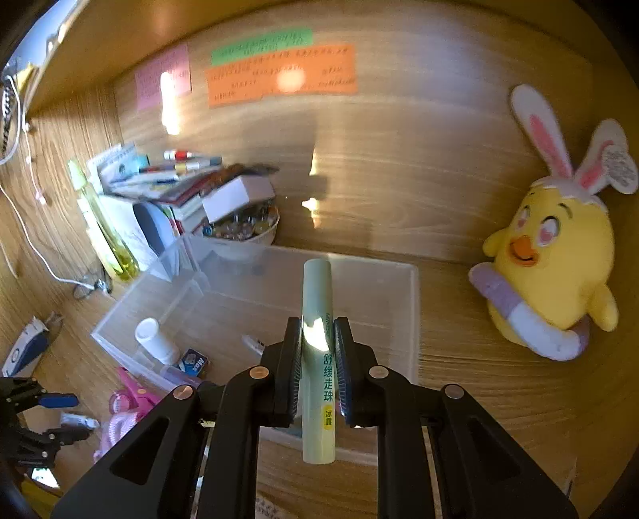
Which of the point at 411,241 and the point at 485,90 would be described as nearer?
the point at 485,90

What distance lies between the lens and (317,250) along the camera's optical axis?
36.3 centimetres

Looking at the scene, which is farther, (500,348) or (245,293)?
(245,293)

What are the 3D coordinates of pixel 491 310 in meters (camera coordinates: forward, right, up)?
(0.210, 0.187, -0.047)

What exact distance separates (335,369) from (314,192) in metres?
0.26

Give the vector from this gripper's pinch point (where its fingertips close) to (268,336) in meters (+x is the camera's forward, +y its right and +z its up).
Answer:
(0.110, -0.047, -0.035)

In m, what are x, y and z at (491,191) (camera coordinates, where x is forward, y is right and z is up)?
(0.236, 0.216, 0.090)

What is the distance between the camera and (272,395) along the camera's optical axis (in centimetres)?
7.0

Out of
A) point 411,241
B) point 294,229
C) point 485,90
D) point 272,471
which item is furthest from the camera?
point 294,229

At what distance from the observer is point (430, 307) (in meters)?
0.26

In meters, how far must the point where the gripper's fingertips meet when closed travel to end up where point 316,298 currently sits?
0.02

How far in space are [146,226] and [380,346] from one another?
11.76 inches

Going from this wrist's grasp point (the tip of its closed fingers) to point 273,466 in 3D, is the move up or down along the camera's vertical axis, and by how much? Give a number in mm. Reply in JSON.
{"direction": "down", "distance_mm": 120}

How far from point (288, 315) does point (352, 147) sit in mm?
207

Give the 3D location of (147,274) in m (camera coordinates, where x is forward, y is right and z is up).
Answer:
(0.211, -0.171, -0.010)

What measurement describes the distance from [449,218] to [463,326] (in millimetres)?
137

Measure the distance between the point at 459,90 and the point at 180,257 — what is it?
1.203 feet

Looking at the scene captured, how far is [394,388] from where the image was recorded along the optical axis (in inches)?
2.67

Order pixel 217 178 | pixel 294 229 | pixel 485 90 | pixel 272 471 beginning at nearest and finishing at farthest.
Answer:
1. pixel 272 471
2. pixel 485 90
3. pixel 217 178
4. pixel 294 229

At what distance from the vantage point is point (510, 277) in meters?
0.18

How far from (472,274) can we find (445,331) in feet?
0.23

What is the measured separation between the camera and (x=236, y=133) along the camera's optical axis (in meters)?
0.30

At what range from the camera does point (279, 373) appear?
0.256 feet

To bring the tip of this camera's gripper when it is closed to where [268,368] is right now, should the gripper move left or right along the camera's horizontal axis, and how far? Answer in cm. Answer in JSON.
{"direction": "left", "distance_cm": 1.7}

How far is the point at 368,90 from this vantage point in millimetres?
217

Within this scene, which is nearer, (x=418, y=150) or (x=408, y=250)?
(x=418, y=150)

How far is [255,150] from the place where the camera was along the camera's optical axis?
307 mm
